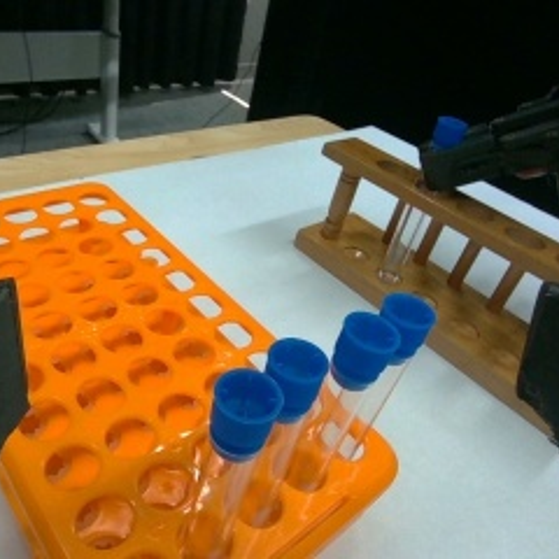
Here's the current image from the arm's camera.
Query: will need to grip the blue cap at (245, 411), how wide is it
(in cm)
Result: 1.4
Query: Length of the blue cap at (245, 411) (longest side)? (in cm)
Result: 2.1
Query: How much distance separates the camera from the test tube at (366, 345)? (in cm)
Result: 13.7
